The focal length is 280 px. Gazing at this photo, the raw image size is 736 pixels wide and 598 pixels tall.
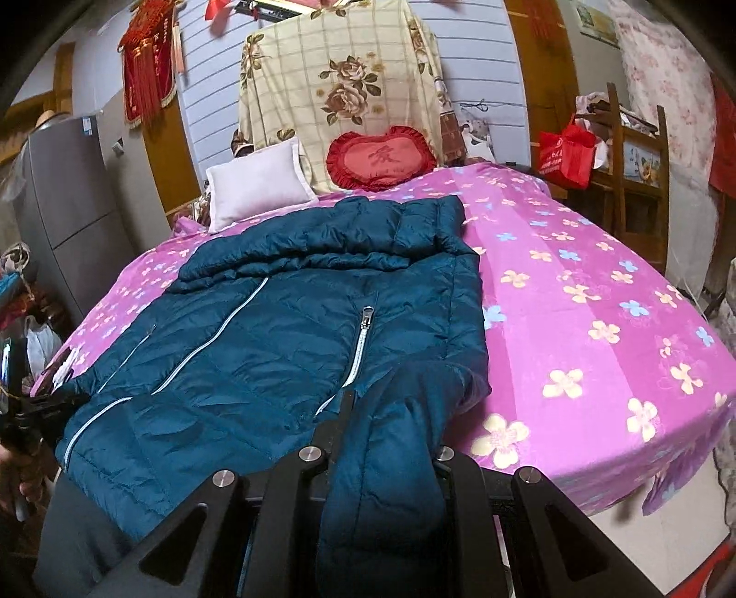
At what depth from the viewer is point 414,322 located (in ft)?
0.793

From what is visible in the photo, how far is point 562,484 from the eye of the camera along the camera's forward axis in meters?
0.129

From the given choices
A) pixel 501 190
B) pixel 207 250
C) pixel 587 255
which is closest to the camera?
pixel 587 255

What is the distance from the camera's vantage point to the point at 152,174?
120.3cm

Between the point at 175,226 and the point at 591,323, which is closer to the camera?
the point at 591,323

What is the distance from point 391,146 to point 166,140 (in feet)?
4.393

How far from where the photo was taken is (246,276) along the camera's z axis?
0.400 m

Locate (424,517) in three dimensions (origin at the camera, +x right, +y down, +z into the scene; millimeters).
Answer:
(14, 51, 64)

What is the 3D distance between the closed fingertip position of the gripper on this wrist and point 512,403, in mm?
121

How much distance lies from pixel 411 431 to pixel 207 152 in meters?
1.760

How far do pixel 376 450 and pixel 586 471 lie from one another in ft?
0.538

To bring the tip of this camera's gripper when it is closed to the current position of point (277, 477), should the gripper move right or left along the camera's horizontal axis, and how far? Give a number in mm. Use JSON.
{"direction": "left", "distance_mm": 26}

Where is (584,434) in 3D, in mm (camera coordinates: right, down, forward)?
(153, 76, 150)

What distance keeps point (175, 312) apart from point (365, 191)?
904 millimetres

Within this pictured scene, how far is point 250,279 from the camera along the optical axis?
39.4cm

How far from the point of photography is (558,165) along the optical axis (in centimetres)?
86.1

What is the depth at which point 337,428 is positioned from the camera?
89 millimetres

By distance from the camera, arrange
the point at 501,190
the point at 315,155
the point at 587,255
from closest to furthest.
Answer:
the point at 587,255, the point at 501,190, the point at 315,155

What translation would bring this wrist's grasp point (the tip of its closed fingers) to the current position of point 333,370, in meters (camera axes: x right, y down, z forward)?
(-0.031, -0.003, 0.091)

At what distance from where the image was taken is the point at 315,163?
43.26 inches

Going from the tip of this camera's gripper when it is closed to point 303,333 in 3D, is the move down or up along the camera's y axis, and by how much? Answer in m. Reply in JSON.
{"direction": "up", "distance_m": 0.031}

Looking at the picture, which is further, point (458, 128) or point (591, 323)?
point (458, 128)

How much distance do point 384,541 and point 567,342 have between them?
24.8 centimetres

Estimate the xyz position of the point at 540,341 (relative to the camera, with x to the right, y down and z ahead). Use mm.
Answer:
(158, 12, 231)

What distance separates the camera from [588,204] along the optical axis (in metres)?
0.882

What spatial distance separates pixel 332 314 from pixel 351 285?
6.1 centimetres

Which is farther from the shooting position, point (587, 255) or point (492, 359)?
point (587, 255)
